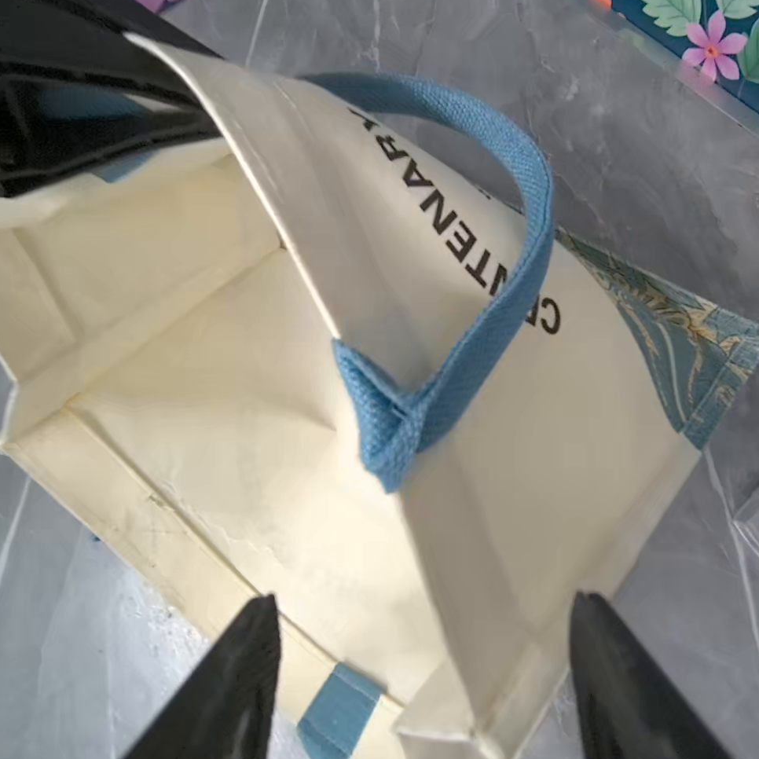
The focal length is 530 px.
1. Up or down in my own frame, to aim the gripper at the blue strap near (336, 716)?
For pointing at the blue strap near (336, 716), the required vertical shift in the gripper frame is down.
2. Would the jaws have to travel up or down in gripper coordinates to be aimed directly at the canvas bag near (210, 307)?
In gripper coordinates, the vertical direction toward the canvas bag near (210, 307) is down.
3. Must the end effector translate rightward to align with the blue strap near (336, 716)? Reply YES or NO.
NO
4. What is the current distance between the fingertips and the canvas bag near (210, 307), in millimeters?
The canvas bag near (210, 307) lies roughly 273 mm from the fingertips.
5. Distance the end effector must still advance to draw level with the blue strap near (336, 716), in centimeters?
Depth-wise, along the approach, the blue strap near (336, 716) lies in front of the fingers by 9.0 cm.
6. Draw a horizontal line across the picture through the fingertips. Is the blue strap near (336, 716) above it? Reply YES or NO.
NO.
